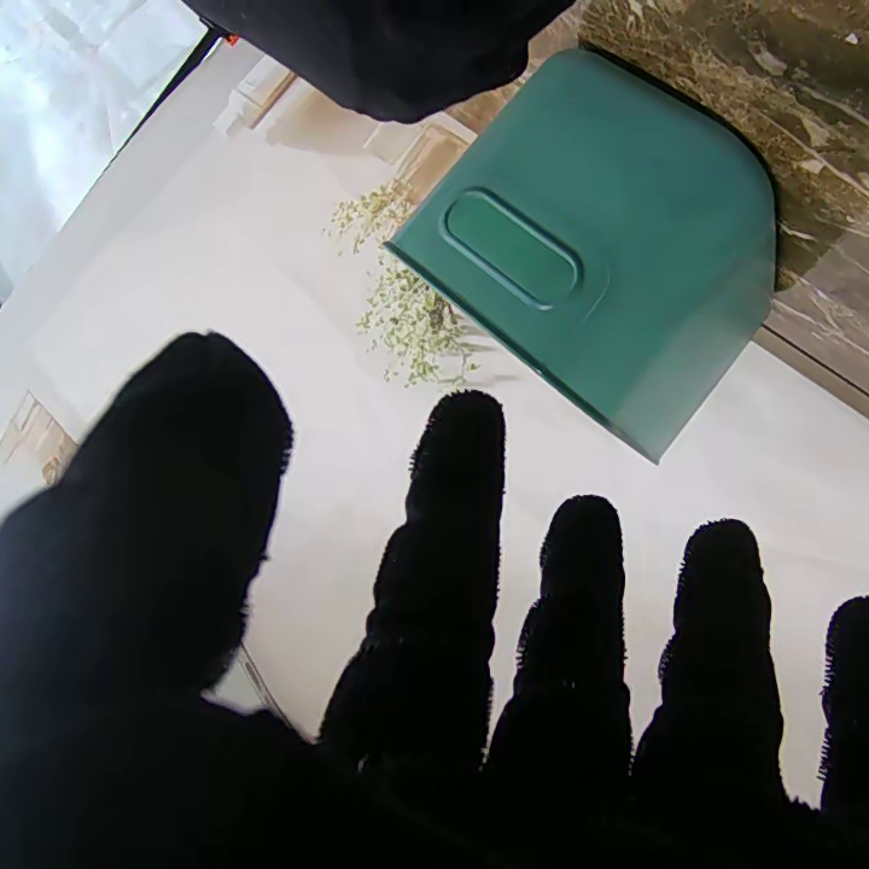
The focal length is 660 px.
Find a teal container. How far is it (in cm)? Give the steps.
Pixel: (592, 231)
Edges: (519, 356), (713, 121)
Apparent size = √((713 - 519)² + (356 - 121)²) = 305 px
True size ≈ 14.3 cm
Depth = focal length · true size / apparent size = 660 · 14.3 / 305 = 30.9 cm
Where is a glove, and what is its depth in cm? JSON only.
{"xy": [398, 56], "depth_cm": 16.3}
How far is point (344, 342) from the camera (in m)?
0.82
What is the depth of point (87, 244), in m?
1.06
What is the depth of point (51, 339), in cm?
102.9
